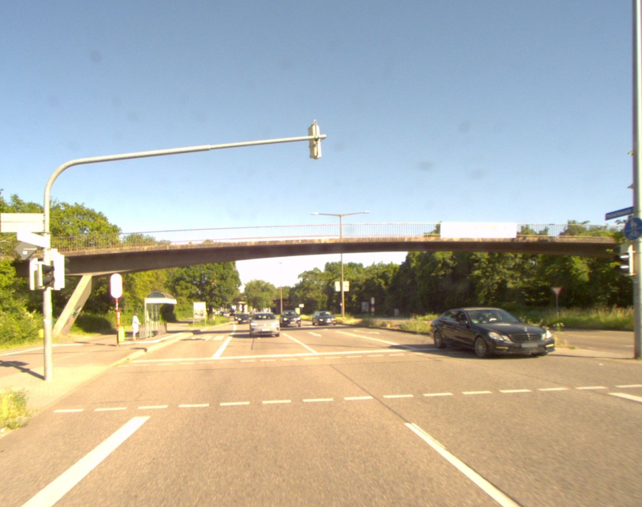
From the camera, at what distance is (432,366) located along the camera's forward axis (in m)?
11.3

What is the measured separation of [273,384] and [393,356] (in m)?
5.88

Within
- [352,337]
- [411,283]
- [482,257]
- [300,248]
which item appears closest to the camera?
[352,337]

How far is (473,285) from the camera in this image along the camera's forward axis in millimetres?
54723

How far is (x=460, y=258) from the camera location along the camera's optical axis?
2306 inches

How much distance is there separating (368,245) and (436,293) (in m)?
35.3

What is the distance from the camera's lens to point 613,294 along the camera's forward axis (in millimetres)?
41176

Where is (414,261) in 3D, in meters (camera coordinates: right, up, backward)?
(15.65, -1.72, -72.94)

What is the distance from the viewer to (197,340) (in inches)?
917

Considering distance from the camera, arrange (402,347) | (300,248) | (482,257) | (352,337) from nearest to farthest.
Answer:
(402,347) < (352,337) < (300,248) < (482,257)

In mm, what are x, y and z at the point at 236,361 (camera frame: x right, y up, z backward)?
(-2937, -3697, -13020)

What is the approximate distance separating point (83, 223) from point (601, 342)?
3259 cm

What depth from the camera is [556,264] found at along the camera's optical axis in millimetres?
41332

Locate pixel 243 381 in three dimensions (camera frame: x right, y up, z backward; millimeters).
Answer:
(-1918, -3100, -9209)

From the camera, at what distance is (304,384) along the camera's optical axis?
8608 mm

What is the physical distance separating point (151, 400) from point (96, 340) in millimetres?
18727

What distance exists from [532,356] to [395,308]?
6411 centimetres

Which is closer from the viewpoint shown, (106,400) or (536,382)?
(106,400)

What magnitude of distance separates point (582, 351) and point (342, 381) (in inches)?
391

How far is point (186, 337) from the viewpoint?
85.7 feet

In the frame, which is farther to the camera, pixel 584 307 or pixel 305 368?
pixel 584 307

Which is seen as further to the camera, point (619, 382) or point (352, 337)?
point (352, 337)

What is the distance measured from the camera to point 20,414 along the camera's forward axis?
18.1 ft
